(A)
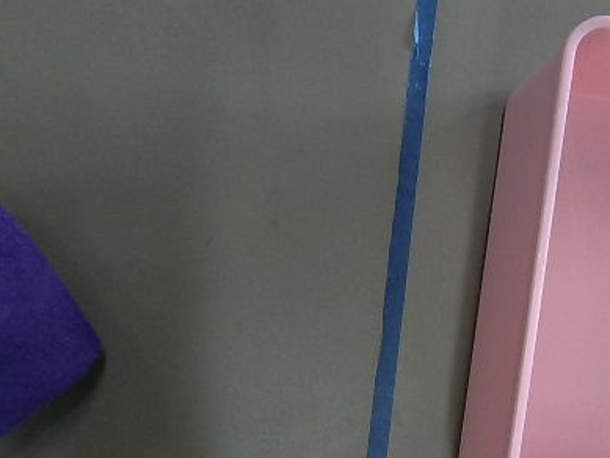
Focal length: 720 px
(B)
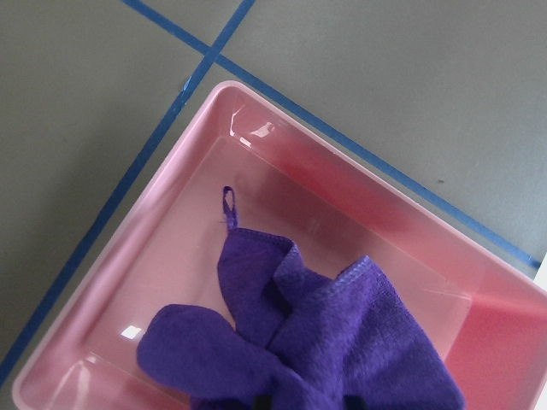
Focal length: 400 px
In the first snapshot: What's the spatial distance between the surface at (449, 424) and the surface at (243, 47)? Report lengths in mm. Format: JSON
{"value_mm": 212}
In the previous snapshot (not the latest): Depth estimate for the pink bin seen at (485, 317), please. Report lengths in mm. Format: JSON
{"value_mm": 337}
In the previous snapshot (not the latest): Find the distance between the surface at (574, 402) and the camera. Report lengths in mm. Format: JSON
{"value_mm": 360}
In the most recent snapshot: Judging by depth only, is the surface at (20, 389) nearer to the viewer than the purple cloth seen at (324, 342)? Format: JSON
{"value": false}
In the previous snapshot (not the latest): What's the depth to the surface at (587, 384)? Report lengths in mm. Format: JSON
{"value_mm": 359}
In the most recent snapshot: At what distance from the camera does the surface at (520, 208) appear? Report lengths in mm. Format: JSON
{"value_mm": 420}
